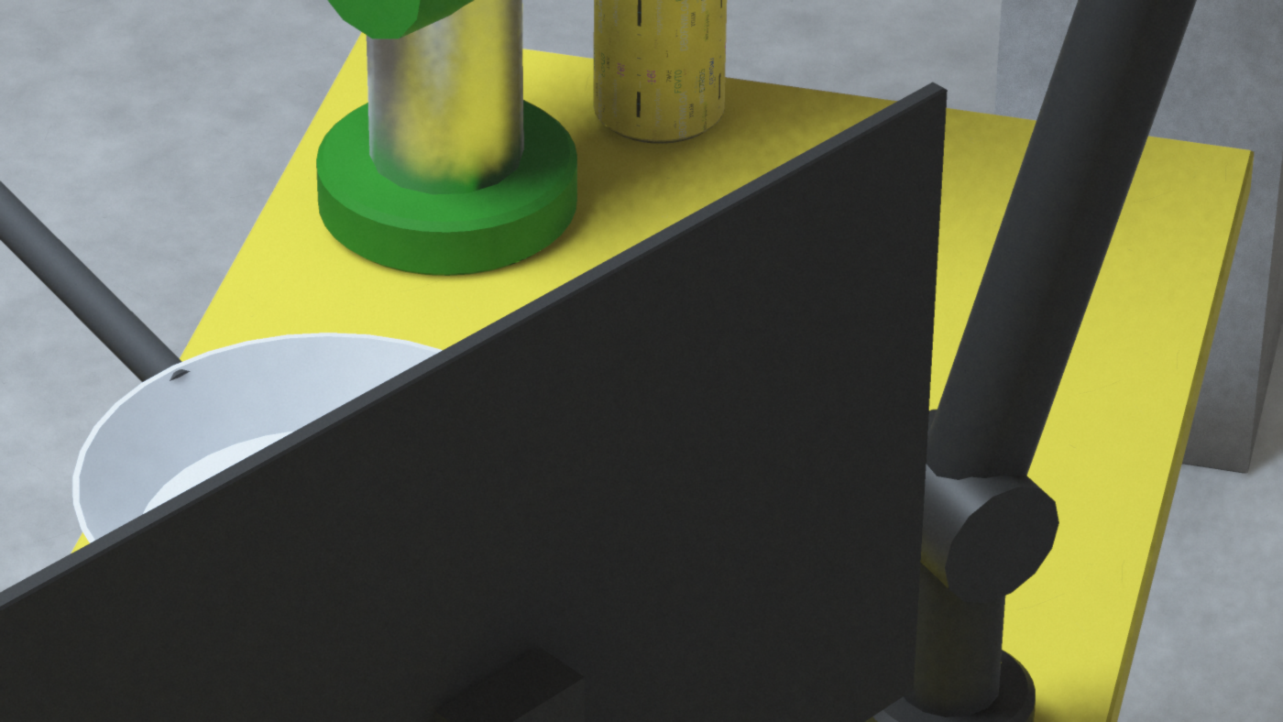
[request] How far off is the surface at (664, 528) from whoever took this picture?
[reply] Roughly 1.82 m
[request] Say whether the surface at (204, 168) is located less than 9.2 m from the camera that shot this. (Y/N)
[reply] Y
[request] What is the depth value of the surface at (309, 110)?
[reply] Roughly 4.02 m
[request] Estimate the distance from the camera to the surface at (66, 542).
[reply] Roughly 3.53 m
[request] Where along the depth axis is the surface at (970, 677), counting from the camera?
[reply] Roughly 2.12 m
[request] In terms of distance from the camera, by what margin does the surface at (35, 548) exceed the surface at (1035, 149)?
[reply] Roughly 1.52 m
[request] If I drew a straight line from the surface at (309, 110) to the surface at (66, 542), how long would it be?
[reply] Roughly 0.63 m
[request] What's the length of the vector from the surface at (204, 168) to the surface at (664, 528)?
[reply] Roughly 2.18 m
